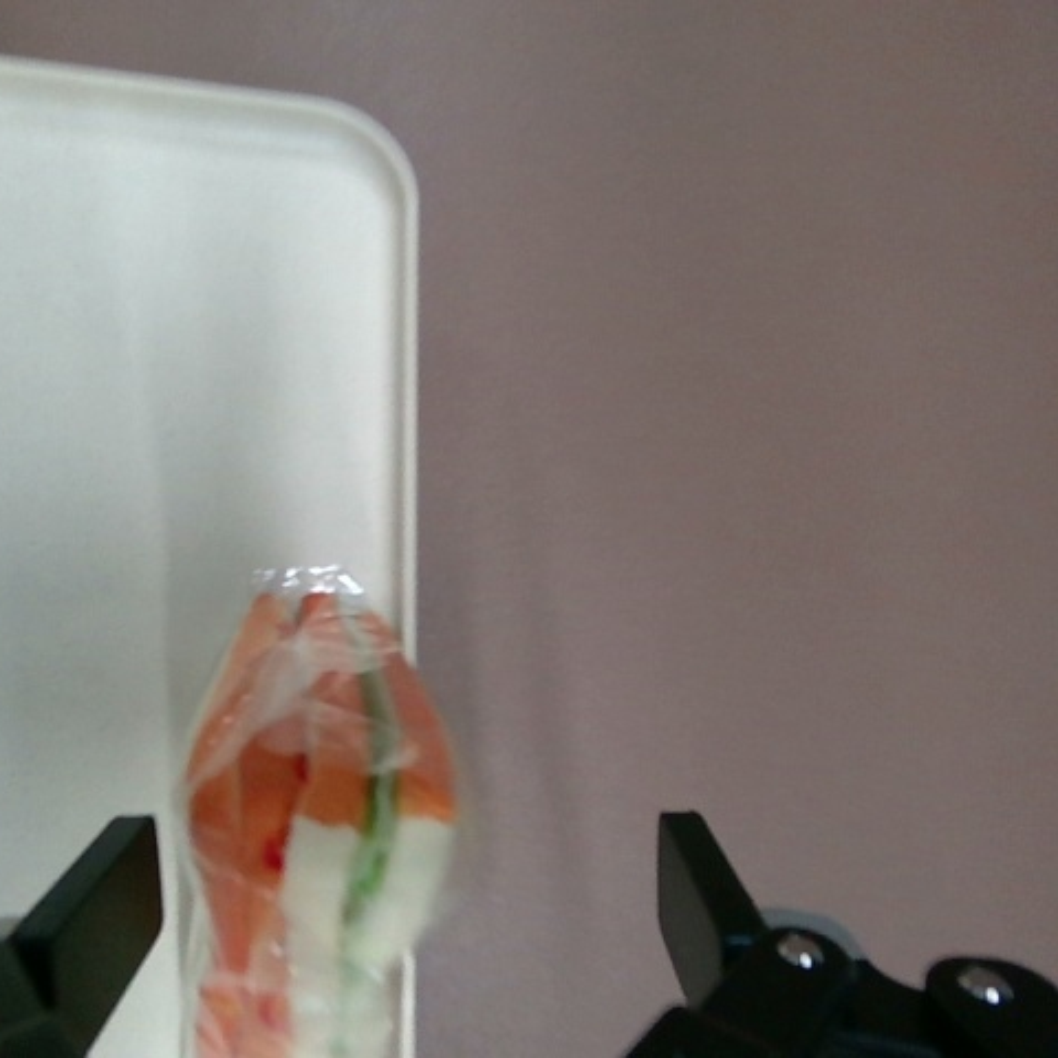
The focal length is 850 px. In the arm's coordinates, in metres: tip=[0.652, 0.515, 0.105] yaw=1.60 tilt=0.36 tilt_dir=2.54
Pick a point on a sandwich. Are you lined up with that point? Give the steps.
Sandwich: pixel (318, 772)
Going straight down, the gripper lands at: (406, 809)
Error right in the picture ≈ -0.018 m
Error up in the picture ≈ 0.009 m
Picture right, in the arm's axes = (cos(yaw), sin(yaw)) = (cos(1.60), sin(1.60)) = (-0.029, 1.000)
Picture up, in the arm's axes = (-sin(yaw), cos(yaw)) = (-1.000, -0.029)
Move = error right × picture right + error up × picture up = -0.018 × (-0.029, 1.000) + 0.009 × (-1.000, -0.029) = (-0.008, -0.018) m
Goal = tip + move = (0.652, 0.515) + (-0.008, -0.018) = (0.644, 0.497) m
Distance to move = √((-0.008)² + (-0.018)²) = 0.01970 m
Lined up (within 0.02 m)? 0.01970 < 0.02, so yes
